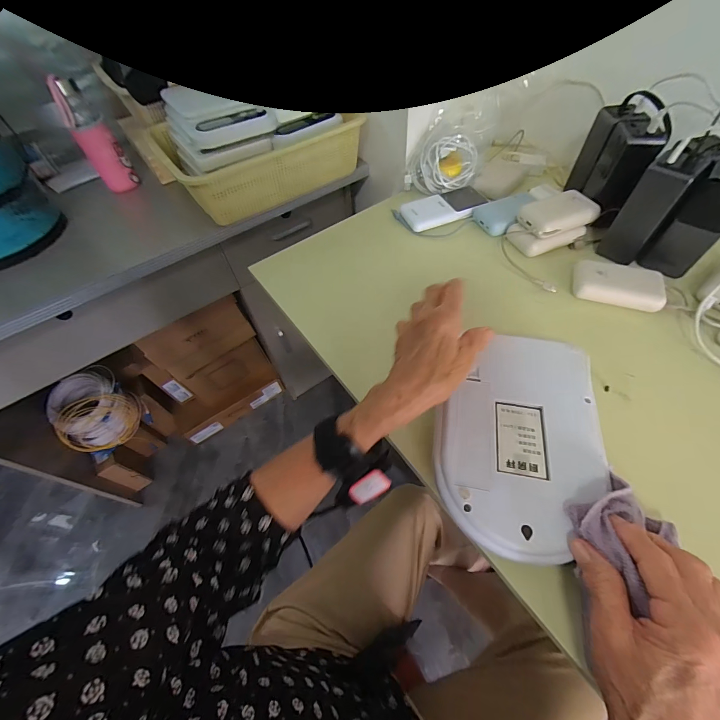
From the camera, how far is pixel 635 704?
193 mm

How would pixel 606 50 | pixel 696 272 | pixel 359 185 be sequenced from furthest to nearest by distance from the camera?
pixel 359 185 → pixel 606 50 → pixel 696 272

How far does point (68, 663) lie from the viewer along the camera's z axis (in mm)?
167

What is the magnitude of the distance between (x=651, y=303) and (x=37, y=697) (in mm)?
624

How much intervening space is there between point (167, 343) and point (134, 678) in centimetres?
77.3

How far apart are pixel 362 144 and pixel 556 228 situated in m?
0.44

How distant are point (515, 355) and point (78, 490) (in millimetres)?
1833

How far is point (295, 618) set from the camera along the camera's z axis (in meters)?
0.47

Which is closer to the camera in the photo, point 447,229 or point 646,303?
point 646,303

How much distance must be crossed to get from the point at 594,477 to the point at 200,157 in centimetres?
69.6

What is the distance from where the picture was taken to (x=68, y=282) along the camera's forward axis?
0.66 m

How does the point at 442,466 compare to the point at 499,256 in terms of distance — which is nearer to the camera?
the point at 442,466

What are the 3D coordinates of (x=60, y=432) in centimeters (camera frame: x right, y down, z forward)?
(-81.0, 19.6, 89.6)

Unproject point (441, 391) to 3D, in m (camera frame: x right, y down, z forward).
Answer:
(0.069, 0.027, 0.280)

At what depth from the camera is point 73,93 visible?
22.89 inches

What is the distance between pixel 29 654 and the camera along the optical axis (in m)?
0.17

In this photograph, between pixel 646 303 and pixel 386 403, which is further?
pixel 646 303

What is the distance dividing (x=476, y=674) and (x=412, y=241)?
2.096 ft

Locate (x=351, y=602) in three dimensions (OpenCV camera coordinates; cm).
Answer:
(-1.2, 34.7, 47.4)

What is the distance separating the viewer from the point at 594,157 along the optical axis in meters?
0.51

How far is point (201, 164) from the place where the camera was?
55.4 centimetres

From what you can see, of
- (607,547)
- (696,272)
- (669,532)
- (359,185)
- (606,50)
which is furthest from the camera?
(359,185)

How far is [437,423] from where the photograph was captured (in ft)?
1.11
